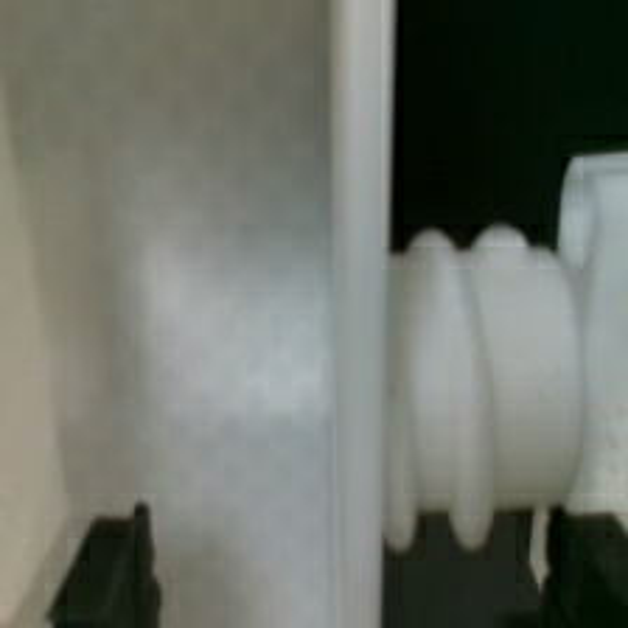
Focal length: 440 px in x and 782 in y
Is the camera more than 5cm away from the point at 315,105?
Yes.
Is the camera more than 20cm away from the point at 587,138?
No.
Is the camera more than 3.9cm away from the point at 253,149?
Yes.
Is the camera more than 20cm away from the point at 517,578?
No.
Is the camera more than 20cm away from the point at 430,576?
No.
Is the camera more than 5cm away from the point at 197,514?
Yes.
